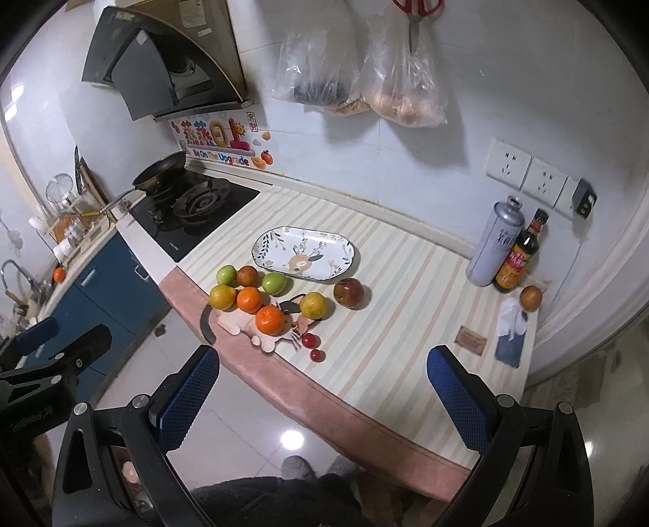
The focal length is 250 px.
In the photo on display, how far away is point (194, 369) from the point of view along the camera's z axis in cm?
8.8

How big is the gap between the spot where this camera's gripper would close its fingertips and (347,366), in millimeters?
389

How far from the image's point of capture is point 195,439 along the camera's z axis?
3.383 ft

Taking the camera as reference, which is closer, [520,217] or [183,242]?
[520,217]

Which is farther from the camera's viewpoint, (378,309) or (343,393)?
(378,309)

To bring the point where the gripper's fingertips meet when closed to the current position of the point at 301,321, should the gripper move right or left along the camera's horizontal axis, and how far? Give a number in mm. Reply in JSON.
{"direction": "left", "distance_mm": 49}

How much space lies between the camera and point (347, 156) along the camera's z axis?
64.4cm

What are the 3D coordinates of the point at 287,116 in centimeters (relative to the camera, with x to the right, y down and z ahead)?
(-10.8, -48.1, 64.1)

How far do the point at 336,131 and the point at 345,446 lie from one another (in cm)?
73.8

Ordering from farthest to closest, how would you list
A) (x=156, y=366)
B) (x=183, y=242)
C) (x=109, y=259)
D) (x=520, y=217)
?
(x=156, y=366)
(x=109, y=259)
(x=183, y=242)
(x=520, y=217)

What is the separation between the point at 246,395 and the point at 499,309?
4.015ft

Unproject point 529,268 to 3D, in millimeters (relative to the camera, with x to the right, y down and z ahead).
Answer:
(546, -20, 500)

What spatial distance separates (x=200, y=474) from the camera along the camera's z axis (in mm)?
900

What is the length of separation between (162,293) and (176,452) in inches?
41.01

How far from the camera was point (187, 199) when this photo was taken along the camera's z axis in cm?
88.5

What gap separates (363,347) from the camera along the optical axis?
1.663 feet

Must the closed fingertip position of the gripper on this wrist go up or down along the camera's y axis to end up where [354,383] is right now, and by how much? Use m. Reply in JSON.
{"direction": "down", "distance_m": 0.175}

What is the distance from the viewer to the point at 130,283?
1.194 m

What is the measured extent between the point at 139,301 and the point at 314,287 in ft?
4.466

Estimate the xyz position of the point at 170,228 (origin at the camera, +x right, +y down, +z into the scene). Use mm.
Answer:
(-598, -185, 840)

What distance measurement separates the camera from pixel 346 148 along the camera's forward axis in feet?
2.049

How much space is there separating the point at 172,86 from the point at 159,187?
0.604 m

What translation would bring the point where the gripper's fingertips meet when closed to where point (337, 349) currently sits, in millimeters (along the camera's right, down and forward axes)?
(29, 117, 382)

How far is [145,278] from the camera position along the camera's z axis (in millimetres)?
847

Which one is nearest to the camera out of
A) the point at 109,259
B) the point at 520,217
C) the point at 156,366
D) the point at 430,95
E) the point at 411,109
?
the point at 430,95

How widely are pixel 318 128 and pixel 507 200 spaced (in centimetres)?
52.1

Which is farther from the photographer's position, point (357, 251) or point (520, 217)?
point (357, 251)
